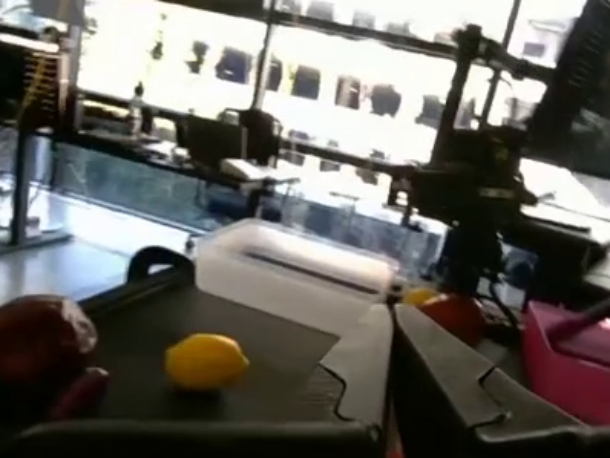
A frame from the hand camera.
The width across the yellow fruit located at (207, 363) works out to 4.6 centimeters.
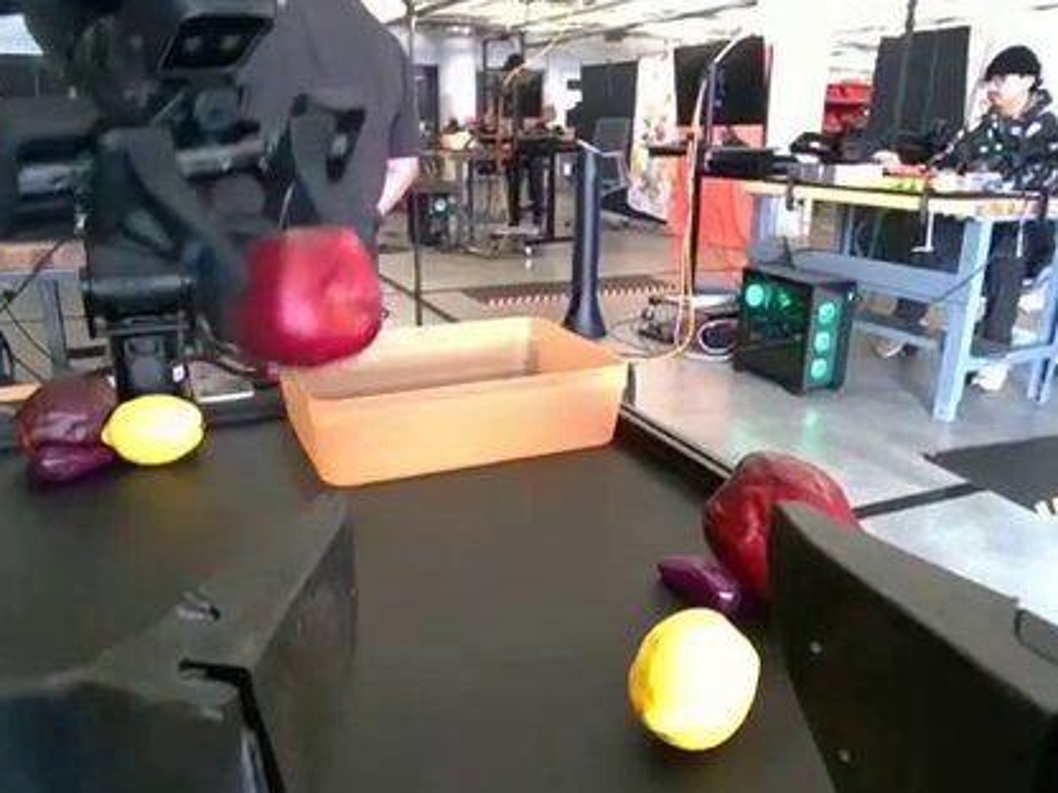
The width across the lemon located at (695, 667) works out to 4.9 centimeters.
